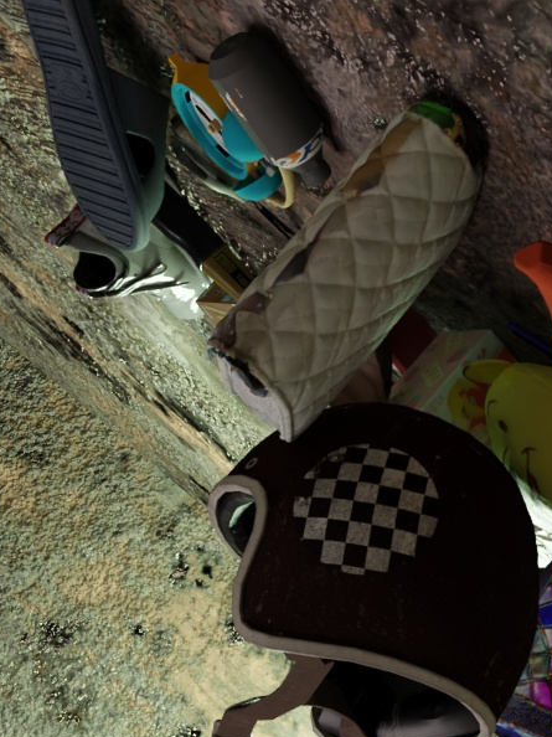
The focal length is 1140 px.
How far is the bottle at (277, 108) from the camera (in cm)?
75.1
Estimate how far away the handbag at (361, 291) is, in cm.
66.9
